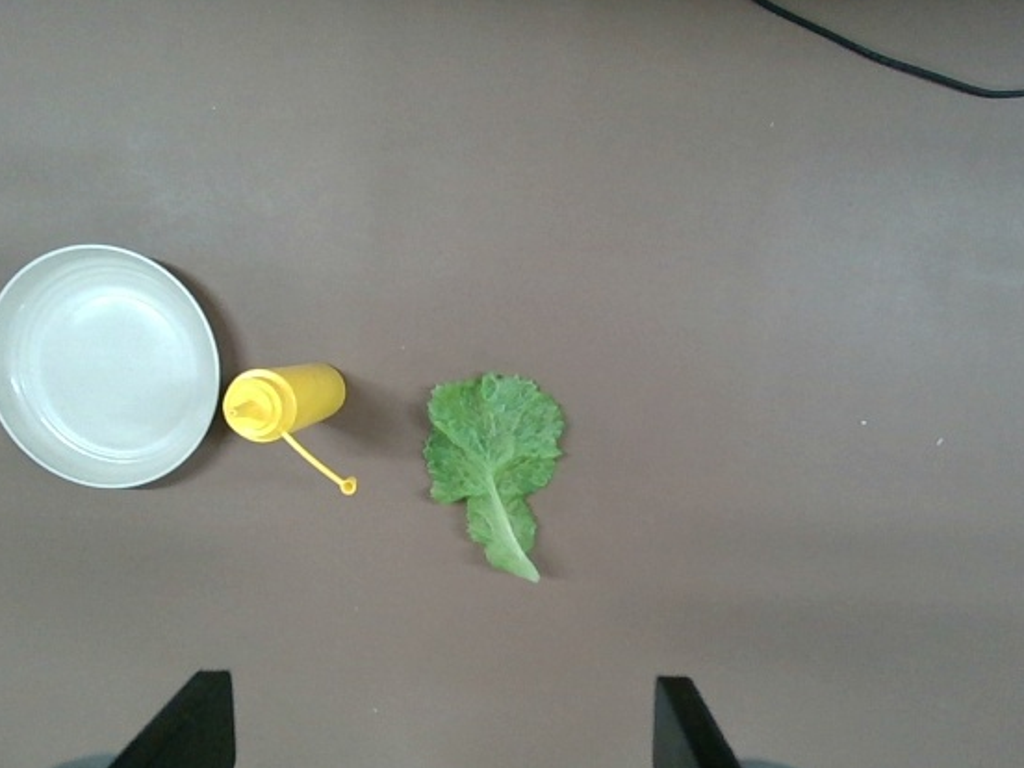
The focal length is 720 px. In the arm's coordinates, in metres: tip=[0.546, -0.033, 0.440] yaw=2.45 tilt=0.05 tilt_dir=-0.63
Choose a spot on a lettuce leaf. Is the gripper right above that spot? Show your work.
Lettuce leaf: pixel (490, 451)
Spot straight below the gripper: (505, 442)
Error right in the picture ≈ -0.011 m
Error up in the picture ≈ -0.007 m
Picture right, in the arm's axes = (cos(yaw), sin(yaw)) = (cos(2.45), sin(2.45)) = (-0.770, 0.638)
Picture up, in the arm's axes = (-sin(yaw), cos(yaw)) = (-0.638, -0.770)
Move = error right × picture right + error up × picture up = -0.011 × (-0.770, 0.638) + (-0.007) × (-0.638, -0.770) = (0.013, -0.002) m
Goal = tip + move = (0.546, -0.033) + (0.013, -0.002) = (0.559, -0.035) m
Distance to move = √(0.013² + (-0.002)²) = 0.013 m
Lined up (within 0.02 m)? 0.013 < 0.02, so yes
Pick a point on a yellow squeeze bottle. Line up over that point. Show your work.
Yellow squeeze bottle: pixel (277, 401)
Spot straight below the gripper: (505, 442)
Error right in the picture ≈ -0.144 m
Error up in the picture ≈ 0.045 m
Picture right, in the arm's axes = (cos(yaw), sin(yaw)) = (cos(2.45), sin(2.45)) = (-0.770, 0.638)
Picture up, in the arm's axes = (-sin(yaw), cos(yaw)) = (-0.638, -0.770)
Move = error right × picture right + error up × picture up = -0.144 × (-0.770, 0.638) + 0.045 × (-0.638, -0.770) = (0.082, -0.127) m
Goal = tip + move = (0.546, -0.033) + (0.082, -0.127) = (0.628, -0.160) m
Distance to move = √(0.082² + (-0.127)²) = 0.151 m
Lined up before the move (within 0.02 m)? 0.151 ≥ 0.02, so no
